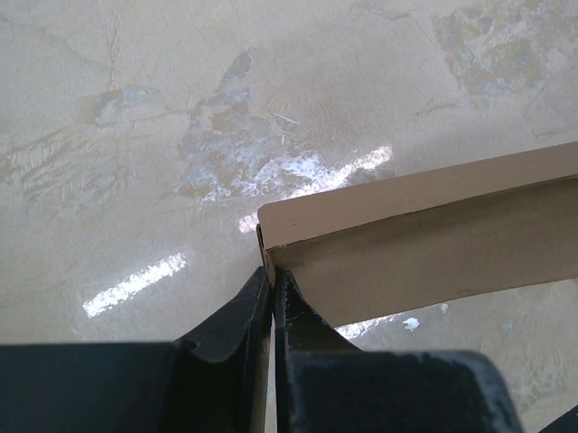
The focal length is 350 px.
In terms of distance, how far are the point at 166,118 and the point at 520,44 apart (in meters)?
0.282

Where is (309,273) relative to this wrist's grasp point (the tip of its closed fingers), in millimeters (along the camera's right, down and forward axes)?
(15, 0, 10)

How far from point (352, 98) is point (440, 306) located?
0.163 meters

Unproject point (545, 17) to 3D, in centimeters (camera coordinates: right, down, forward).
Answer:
(20.3, -16.4, 28.3)

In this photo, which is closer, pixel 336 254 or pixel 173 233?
pixel 336 254

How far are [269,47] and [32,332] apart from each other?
0.839ft

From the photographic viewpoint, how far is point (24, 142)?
241mm

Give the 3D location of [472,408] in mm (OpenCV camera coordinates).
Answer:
(15, 16, 30)

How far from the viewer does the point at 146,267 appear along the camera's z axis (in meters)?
0.236

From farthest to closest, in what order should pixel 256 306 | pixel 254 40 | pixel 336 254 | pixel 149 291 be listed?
pixel 254 40, pixel 149 291, pixel 336 254, pixel 256 306

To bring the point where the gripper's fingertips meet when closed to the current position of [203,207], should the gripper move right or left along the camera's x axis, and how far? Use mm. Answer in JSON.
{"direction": "left", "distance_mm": 55}

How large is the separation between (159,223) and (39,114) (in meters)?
0.116

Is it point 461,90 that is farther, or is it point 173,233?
point 461,90

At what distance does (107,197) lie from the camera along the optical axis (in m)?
0.240

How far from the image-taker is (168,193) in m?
0.243

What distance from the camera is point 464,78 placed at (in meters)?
0.271

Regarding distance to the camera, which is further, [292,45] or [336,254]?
[292,45]

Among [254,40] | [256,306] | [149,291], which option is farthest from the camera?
[254,40]

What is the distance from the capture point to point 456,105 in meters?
0.267

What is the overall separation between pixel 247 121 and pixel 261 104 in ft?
0.054

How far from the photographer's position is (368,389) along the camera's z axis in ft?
0.102

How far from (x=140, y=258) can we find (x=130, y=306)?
3.2 centimetres

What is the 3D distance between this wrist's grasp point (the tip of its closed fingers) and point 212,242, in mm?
105

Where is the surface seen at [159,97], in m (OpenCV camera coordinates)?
(-0.097, -0.087, 0.252)

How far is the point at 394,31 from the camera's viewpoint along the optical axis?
272 millimetres

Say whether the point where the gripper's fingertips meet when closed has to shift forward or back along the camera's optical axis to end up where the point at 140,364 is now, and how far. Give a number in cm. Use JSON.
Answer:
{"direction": "back", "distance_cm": 11.6}

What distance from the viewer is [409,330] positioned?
0.243 meters
